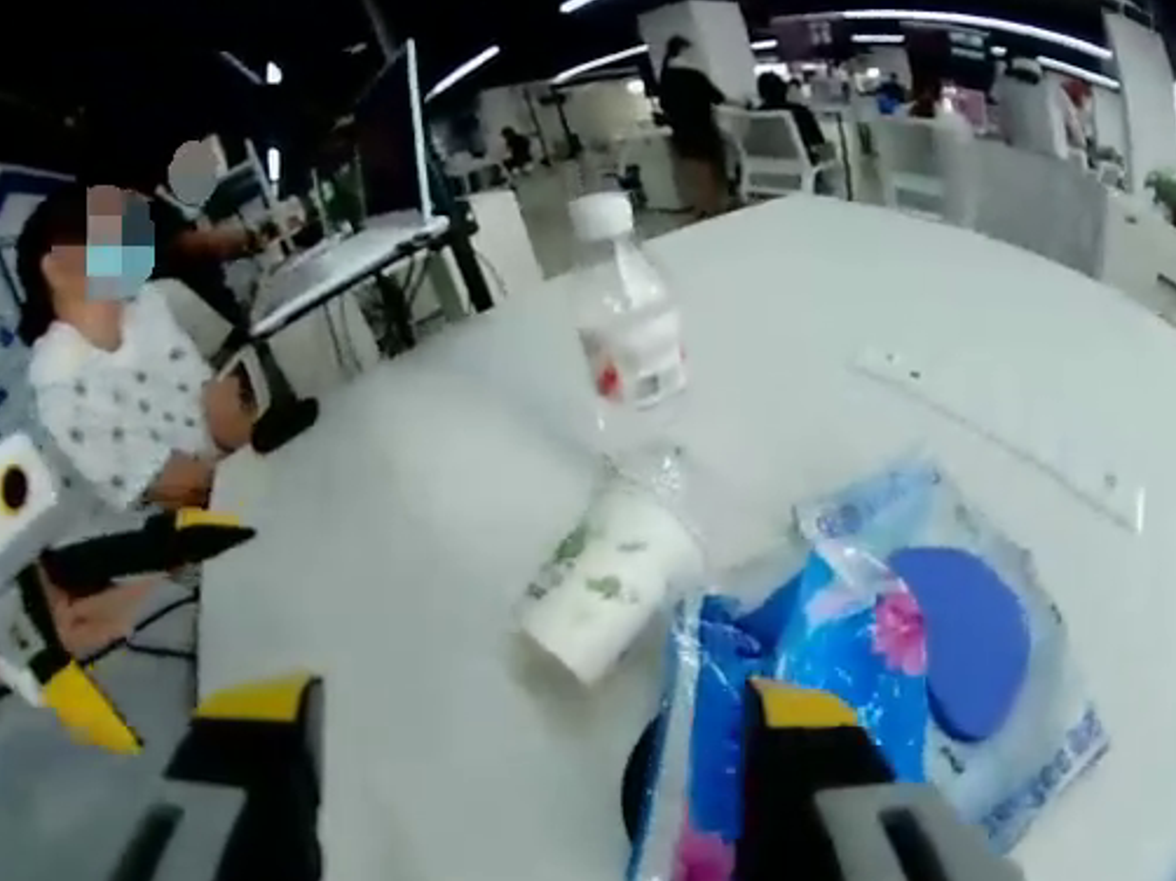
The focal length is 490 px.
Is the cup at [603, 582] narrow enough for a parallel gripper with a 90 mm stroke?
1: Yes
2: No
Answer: 1
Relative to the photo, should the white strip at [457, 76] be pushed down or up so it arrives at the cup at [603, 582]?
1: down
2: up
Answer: 1
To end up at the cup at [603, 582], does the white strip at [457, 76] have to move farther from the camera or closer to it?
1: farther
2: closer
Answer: 2
